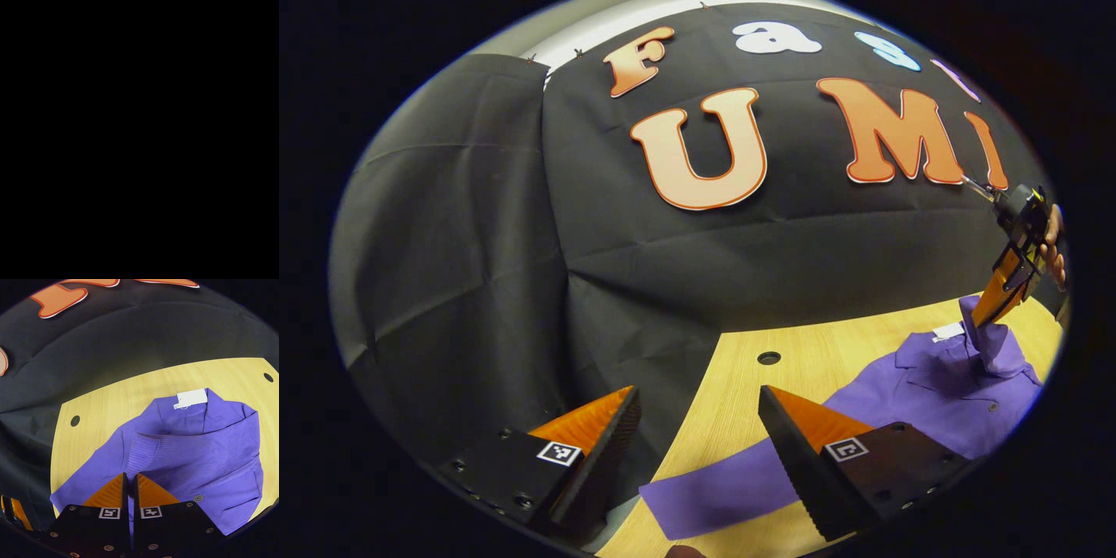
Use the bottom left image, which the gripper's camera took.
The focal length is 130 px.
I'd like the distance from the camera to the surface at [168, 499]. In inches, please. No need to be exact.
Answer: 3 inches
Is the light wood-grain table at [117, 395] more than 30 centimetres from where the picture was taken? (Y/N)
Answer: Y
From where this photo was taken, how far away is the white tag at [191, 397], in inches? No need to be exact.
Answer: 14 inches
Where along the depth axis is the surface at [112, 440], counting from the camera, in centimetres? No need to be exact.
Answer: 36 centimetres
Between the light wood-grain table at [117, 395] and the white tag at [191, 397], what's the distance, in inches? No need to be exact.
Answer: 11 inches
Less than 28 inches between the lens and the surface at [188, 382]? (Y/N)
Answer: Y
